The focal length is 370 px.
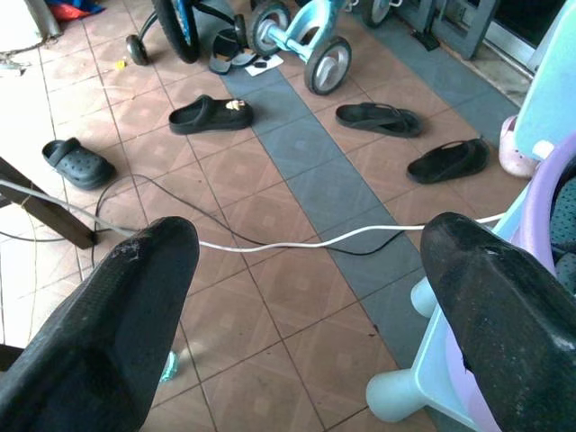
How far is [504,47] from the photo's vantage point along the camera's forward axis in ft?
3.714

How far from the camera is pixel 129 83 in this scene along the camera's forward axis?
1.231m

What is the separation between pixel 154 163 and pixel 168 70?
1.275ft

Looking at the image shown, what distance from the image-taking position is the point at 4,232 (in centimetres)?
99.2

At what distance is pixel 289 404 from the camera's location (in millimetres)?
730

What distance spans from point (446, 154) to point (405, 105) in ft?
0.718

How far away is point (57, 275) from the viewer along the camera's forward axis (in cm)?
91.8

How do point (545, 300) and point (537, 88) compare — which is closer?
point (545, 300)

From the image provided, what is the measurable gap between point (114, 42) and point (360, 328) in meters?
1.323

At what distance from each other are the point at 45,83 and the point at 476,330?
1.576 m

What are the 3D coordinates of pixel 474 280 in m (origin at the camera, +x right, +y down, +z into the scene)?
(0.038, 0.013, 0.076)

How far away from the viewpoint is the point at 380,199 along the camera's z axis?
0.945 m

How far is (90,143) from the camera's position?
3.679ft

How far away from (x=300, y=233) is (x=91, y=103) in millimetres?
856

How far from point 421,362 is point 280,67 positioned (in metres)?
1.023

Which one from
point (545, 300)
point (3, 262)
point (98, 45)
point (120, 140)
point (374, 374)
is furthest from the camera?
point (98, 45)

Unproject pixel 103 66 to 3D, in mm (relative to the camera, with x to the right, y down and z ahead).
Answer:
(-670, -535, 1287)

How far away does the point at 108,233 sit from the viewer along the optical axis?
0.974m

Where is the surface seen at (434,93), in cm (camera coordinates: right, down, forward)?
(43.4, -37.3, 109.7)

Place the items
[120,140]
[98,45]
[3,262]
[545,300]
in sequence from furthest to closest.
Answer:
[98,45], [120,140], [3,262], [545,300]

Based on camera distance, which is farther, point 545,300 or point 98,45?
point 98,45

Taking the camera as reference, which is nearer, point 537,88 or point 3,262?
point 537,88

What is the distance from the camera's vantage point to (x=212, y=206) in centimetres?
97.8
